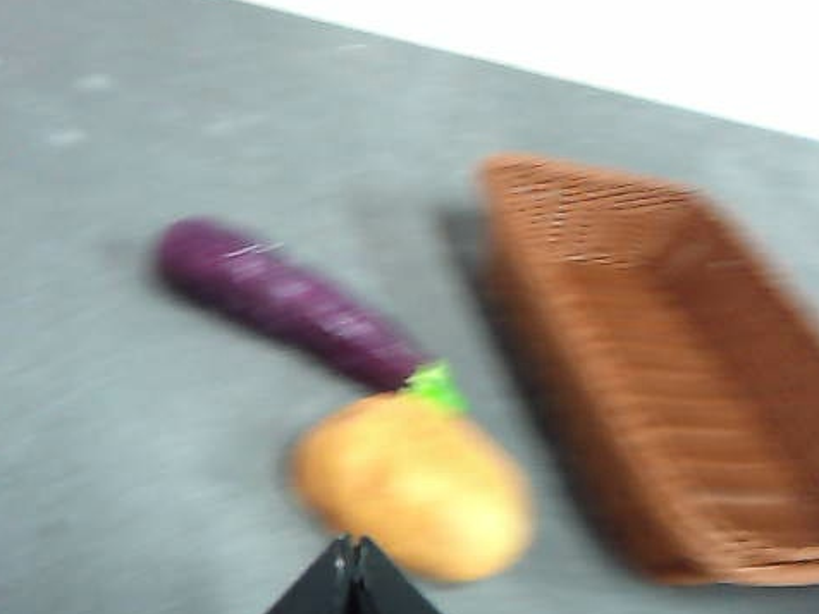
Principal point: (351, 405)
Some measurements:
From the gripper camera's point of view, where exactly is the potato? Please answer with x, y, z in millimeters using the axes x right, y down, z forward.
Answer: 24, 30, 282
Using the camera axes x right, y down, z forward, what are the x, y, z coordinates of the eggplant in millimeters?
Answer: -29, -48, 370
